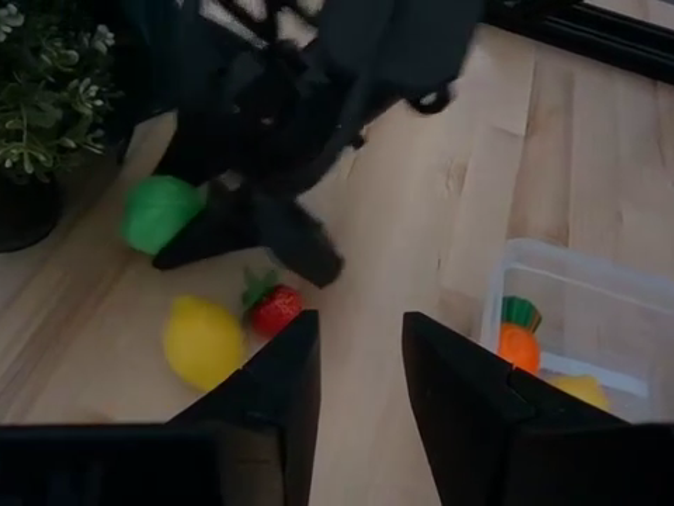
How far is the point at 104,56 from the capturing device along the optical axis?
233mm

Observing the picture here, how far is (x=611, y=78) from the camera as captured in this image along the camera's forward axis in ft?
1.772

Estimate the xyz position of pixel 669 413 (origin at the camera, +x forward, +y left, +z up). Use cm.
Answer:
(31.7, -22.9, -11.1)

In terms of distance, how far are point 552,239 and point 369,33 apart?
0.913ft

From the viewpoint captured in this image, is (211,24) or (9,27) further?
(211,24)

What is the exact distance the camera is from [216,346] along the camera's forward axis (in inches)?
9.87

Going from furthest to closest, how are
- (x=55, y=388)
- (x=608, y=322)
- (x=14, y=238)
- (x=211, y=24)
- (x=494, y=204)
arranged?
(x=494, y=204), (x=608, y=322), (x=14, y=238), (x=55, y=388), (x=211, y=24)

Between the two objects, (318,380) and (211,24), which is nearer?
(318,380)

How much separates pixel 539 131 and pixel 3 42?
17.44 inches

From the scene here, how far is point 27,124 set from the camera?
178mm

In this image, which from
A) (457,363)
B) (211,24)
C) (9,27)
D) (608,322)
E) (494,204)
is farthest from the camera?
(494,204)

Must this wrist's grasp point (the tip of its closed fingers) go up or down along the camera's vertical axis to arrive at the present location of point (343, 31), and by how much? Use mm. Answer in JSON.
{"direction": "up", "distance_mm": 106}

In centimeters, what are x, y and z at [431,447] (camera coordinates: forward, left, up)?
(8.8, -1.8, -3.8)

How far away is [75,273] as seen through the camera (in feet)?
0.963

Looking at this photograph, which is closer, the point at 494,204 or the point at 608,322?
the point at 608,322

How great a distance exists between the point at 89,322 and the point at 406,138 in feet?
0.986

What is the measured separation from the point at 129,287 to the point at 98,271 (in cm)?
2.4

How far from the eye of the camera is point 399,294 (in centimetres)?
33.1

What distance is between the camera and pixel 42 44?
0.581ft

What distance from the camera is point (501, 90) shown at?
0.488 m

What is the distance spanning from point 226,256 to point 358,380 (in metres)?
0.125

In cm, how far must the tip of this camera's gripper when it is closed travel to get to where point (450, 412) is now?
3.5

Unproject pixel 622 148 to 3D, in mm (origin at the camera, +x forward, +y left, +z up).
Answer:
(470, -290, 106)

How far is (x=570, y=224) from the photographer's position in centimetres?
39.9

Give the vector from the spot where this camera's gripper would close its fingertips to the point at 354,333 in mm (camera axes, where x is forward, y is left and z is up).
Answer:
(198, -5, -34)

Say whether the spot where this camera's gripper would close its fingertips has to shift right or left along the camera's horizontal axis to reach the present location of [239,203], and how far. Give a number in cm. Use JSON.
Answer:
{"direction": "left", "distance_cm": 5.8}

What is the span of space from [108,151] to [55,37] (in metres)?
0.180
